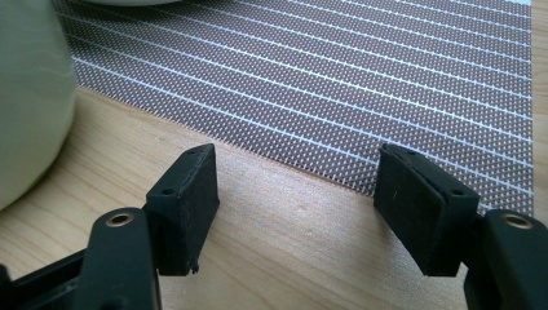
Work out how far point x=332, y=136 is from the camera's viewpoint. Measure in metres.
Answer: 0.120
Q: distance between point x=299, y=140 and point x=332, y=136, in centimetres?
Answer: 1.5
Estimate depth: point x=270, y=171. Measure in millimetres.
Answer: 113
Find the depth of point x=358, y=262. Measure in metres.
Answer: 0.096
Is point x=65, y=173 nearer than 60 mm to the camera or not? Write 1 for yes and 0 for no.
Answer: 0
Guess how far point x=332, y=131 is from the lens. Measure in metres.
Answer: 0.121
